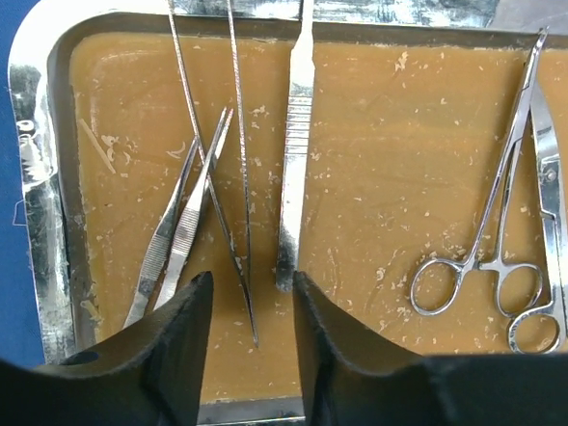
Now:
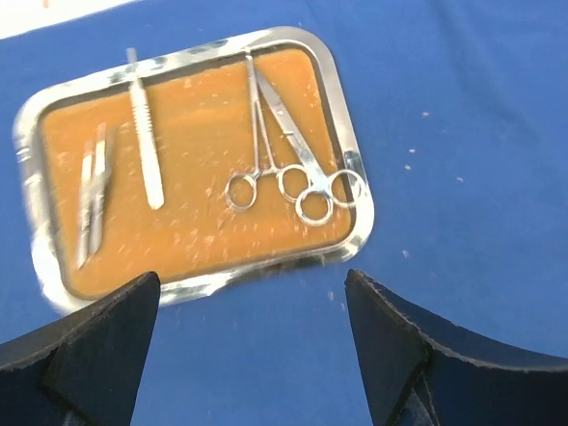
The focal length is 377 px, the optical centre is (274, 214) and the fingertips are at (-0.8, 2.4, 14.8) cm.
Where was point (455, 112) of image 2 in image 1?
out of view
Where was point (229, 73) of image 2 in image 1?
[482, 66]
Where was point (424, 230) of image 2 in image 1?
out of view
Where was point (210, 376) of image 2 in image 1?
out of view
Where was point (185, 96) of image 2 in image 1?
[388, 86]
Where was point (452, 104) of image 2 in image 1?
out of view
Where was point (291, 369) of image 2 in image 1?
out of view
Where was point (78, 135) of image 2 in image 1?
[153, 105]
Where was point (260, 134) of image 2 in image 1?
[498, 199]
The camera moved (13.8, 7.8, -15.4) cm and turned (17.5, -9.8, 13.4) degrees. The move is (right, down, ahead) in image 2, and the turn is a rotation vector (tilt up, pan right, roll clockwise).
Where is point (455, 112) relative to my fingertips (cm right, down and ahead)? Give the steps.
Same point in image 1: out of view, so can't triangulate
Depth by eye ≈ 29.6 cm
Right of the camera ≈ 14.4 cm
Down from the camera ≈ -8.1 cm
Offset = (right, down, depth) - fingertips = (14.4, -8.1, 29.6) - (-0.8, 2.4, 14.8) = (15.2, -10.5, 14.8) cm
Would closing now pinch that exact spot? no
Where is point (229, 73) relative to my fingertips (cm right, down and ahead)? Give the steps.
Same point in image 1: (482, 66)
Lens distortion: small
Without the rotation = (482, 66) rotated by (-17.5, 9.8, -13.4) degrees = (522, 128)
Shift in x = 522 - 229 = 293 px
Pixels from centre = 522 - 274 = 248 px
Depth = (focal length × move right - pixels from centre × move ahead) / shift = (377 × 13.8 - 248 × (-15.4)) / 293 = (5202.6 - (-3819.2)) / 293 = 9021.8 / 293 = 30.8 cm
Right of the camera = (x - centre x) × depth / focal length = (229 - 274) × 30.8 / 377 = -3.7 cm
Down from the camera = (y - centre y) × depth / focal length = (73 - 214) × 30.8 / 377 = -11.5 cm
Offset = (right, down, depth) - fingertips = (-3.7, -11.5, 30.8) - (-0.8, 2.4, 14.8) = (-2.9, -13.9, 16.0) cm
Would closing now pinch that exact spot? no
